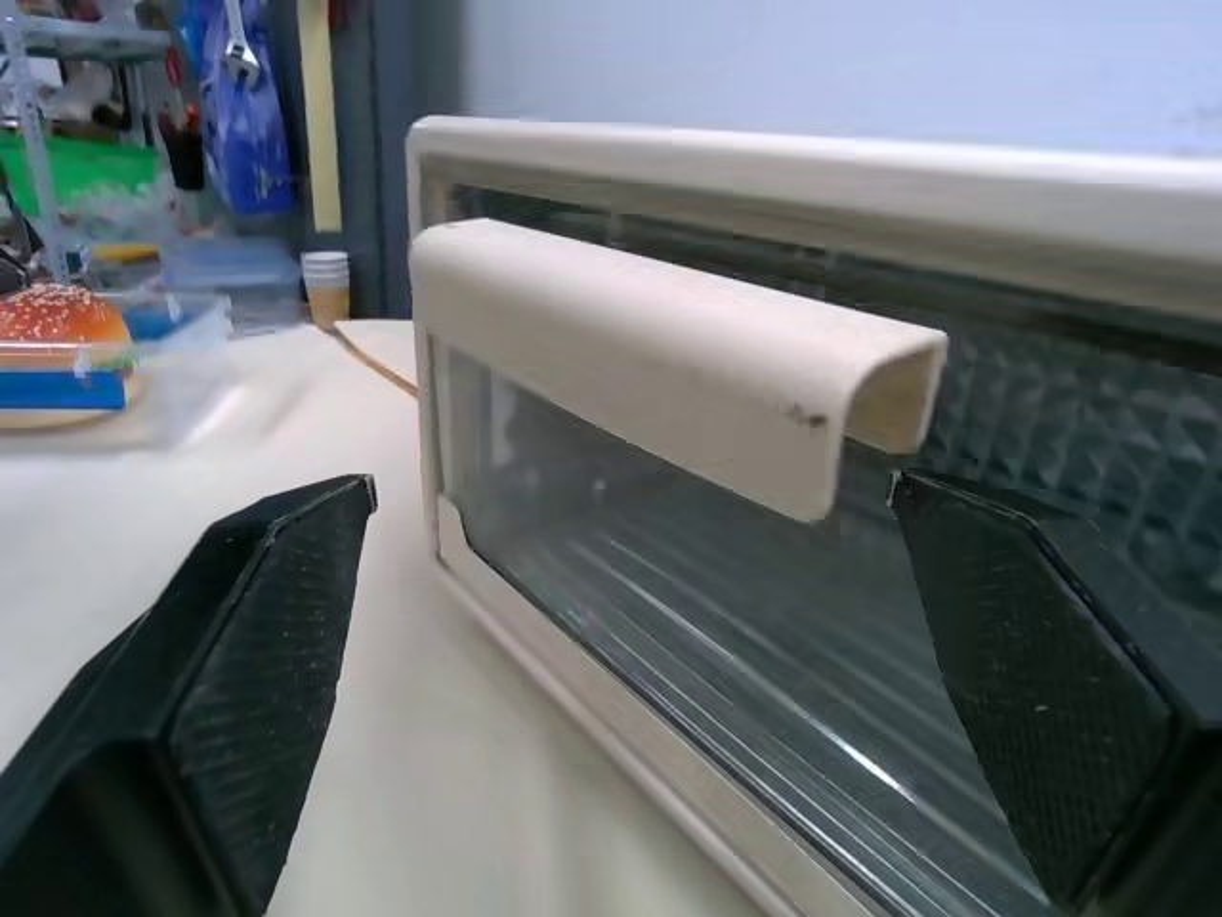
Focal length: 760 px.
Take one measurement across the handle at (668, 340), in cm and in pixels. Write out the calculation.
Physical size ≈ 3.5 cm
Endpoints: (642, 448), (686, 270)
Size in pixels = √((686 - 642)² + (448 - 270)²) = 183 px
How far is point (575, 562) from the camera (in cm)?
28.9
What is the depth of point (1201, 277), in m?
0.103
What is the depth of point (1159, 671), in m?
0.057
